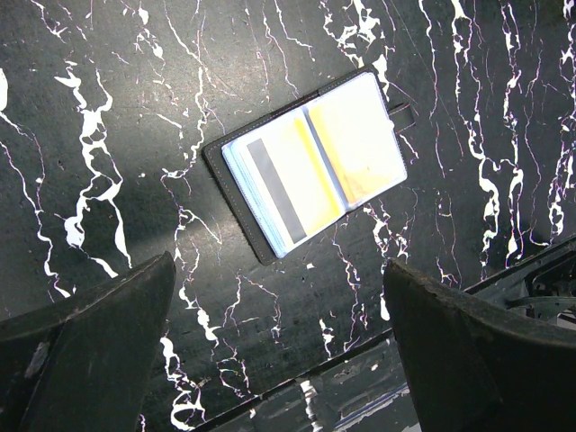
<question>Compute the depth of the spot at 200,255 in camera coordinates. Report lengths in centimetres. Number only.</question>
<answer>26.4</answer>
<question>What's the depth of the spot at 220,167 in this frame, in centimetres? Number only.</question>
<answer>25.6</answer>
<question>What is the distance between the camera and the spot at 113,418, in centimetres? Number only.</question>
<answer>9.8</answer>
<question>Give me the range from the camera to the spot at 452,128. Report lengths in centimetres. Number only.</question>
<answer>33.1</answer>
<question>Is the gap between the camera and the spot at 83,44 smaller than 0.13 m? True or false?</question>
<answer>False.</answer>
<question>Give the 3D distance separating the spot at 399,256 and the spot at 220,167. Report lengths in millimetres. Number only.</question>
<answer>189</answer>
